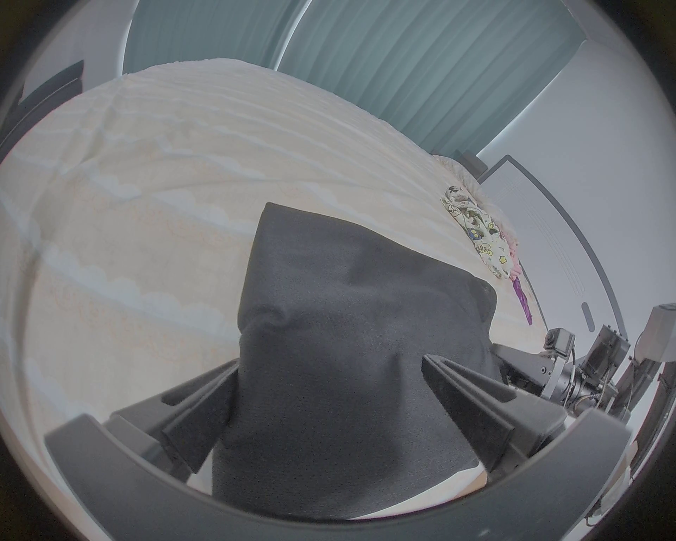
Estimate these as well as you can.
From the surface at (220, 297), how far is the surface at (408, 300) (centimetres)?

14.3

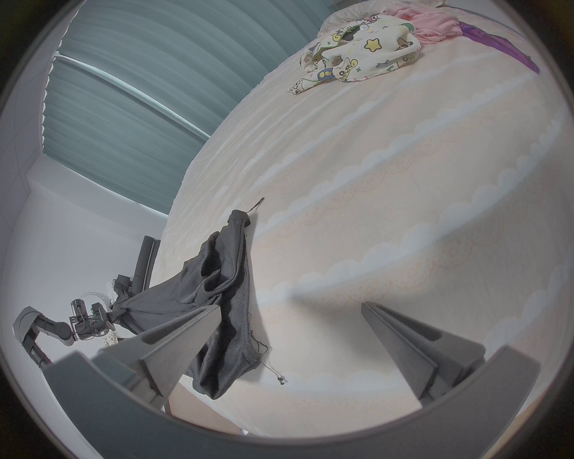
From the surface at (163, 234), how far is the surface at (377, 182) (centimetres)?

114.1

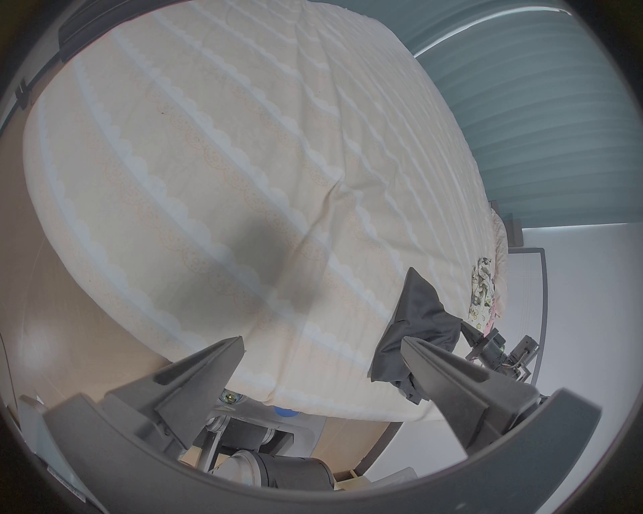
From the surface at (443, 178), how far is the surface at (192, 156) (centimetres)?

56.9

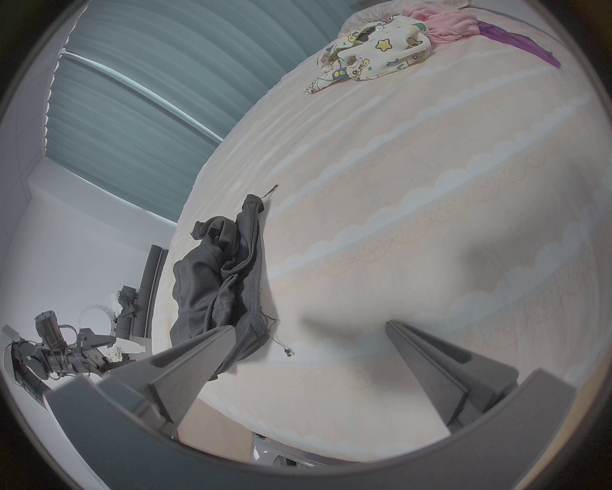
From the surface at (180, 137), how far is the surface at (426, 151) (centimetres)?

198.3

